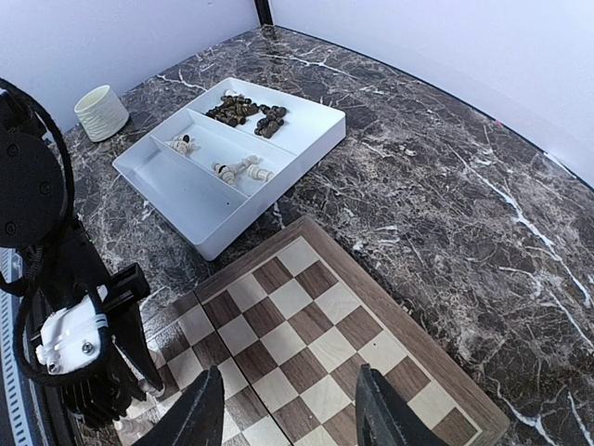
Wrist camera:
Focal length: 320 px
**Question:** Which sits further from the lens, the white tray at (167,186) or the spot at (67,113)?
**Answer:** The farther one is the spot at (67,113).

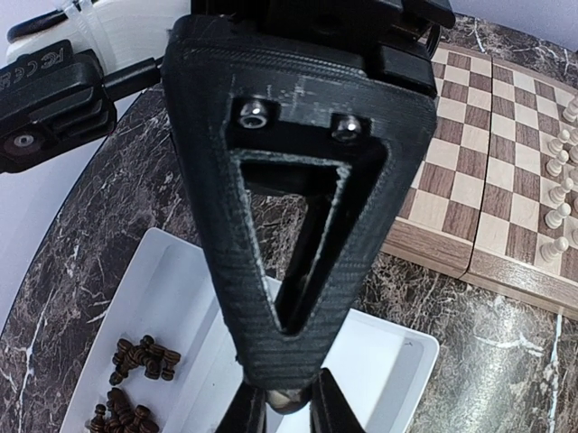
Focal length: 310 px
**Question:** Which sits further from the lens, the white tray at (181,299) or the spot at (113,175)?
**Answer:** The farther one is the spot at (113,175).

